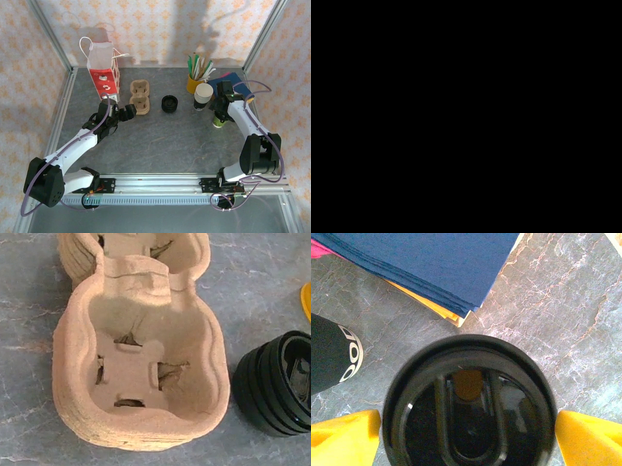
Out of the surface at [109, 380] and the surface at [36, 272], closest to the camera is the surface at [109, 380].
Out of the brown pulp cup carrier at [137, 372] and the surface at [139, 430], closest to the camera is the surface at [139, 430].
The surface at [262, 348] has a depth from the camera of 12.4 in.
